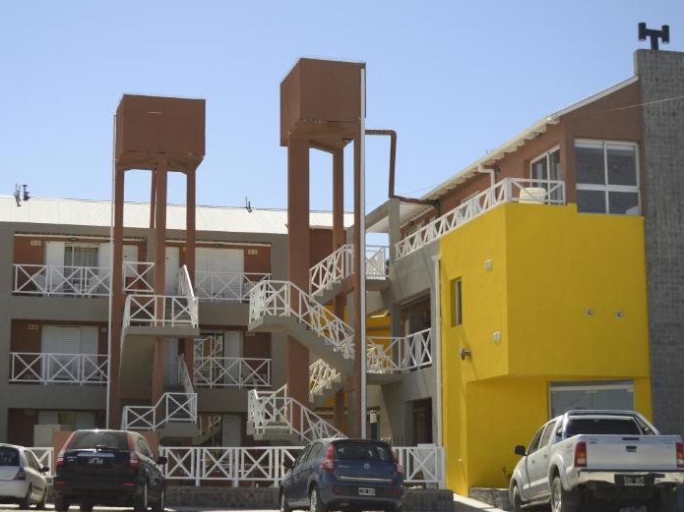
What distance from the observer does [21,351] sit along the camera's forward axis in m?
38.5

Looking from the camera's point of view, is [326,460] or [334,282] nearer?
[326,460]

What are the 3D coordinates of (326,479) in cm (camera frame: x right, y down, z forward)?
(-26, 365, 2055)

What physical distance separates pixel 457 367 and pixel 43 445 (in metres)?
15.1

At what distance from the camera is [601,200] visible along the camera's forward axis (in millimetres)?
28193

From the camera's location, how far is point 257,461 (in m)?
27.4

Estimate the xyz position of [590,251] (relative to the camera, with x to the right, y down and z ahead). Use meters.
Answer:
(5.29, -0.10, 27.07)

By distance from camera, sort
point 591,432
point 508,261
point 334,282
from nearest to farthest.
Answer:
point 591,432 → point 508,261 → point 334,282

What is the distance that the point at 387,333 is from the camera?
1531 inches

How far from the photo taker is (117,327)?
35694 mm

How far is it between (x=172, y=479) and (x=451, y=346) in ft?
24.0

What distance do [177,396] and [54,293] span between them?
6394mm

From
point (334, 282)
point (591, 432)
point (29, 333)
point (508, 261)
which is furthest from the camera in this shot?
point (29, 333)

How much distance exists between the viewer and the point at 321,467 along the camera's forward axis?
20785 millimetres

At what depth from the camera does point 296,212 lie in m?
30.5

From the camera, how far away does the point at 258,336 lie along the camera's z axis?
40279 mm

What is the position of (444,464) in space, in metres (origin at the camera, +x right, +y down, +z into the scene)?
(2.14, 4.37, 26.41)

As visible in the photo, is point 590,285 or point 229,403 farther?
point 229,403

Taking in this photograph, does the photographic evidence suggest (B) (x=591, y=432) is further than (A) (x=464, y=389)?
No

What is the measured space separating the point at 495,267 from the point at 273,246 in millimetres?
13775

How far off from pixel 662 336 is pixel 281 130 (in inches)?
419

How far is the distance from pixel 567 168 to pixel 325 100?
606 cm

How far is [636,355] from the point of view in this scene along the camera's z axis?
87.6 feet
